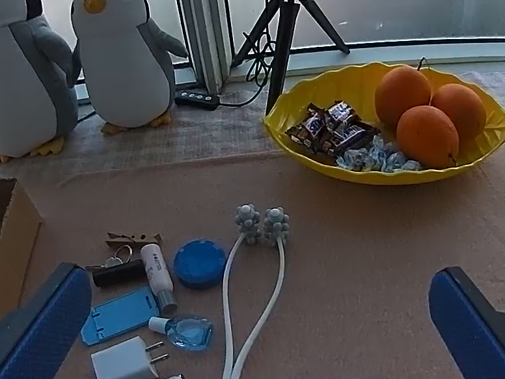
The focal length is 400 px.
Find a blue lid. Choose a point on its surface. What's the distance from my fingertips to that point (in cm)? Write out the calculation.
Where the fingertips would meet: at (262, 263), depth ~ 12.9 cm
Blue lid: at (200, 262), depth ~ 36.2 cm
Ahead = object depth - fingertip depth = 36.2 - 12.9 = 23.3 cm
Right of the fingertips ~ -5.5 cm
Down from the fingertips ~ 6.5 cm
Distance = sqrt(ahead**2 + right**2 + down**2) = sqrt(23.3**2 + (-5.5)**2 + 6.5**2) = 24.8 cm
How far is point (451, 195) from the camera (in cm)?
40.6
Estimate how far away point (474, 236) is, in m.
0.36
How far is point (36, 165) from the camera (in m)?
0.52
